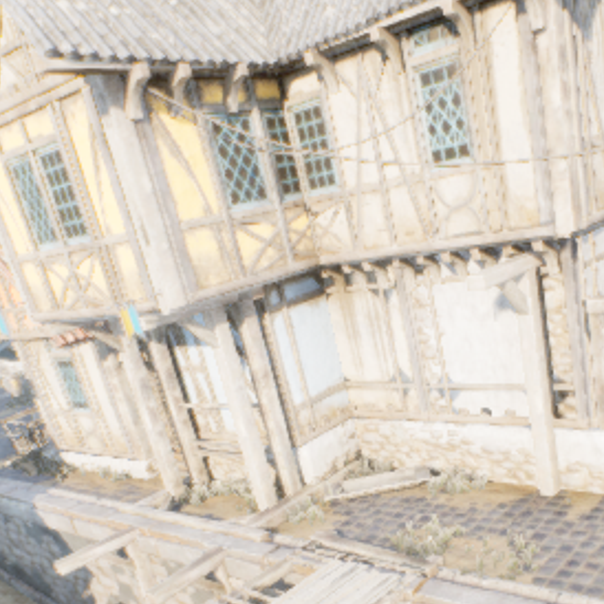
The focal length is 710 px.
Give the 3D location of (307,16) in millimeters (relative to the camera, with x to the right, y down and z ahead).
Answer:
(194, -3970, 11519)

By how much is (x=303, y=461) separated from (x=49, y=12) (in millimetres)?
7335

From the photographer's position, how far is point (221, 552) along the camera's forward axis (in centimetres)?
1106

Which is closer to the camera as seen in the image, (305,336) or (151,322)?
(151,322)

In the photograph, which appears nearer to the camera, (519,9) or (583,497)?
(519,9)

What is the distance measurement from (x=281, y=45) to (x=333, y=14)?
106cm

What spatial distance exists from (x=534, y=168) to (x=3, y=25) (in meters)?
7.32

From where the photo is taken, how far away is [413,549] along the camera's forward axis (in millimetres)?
9790

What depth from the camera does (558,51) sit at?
9.13 meters

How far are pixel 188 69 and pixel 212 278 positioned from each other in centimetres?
268

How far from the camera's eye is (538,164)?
9.39 m

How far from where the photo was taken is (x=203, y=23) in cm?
1140

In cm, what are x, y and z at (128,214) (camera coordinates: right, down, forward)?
(-224, -103, 1041)

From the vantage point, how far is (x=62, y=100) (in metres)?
10.7

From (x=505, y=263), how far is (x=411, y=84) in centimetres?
279

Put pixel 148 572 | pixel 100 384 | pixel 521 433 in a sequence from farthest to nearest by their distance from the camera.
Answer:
pixel 100 384, pixel 148 572, pixel 521 433

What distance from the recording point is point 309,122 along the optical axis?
470 inches

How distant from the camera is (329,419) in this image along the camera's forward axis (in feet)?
43.4

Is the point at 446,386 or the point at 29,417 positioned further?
the point at 29,417

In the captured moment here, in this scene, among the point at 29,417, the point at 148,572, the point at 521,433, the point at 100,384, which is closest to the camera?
the point at 521,433

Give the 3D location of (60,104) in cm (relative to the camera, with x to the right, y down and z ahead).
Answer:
(-311, -245, 1080)

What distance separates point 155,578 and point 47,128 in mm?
7703

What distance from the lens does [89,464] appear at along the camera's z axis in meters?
17.5
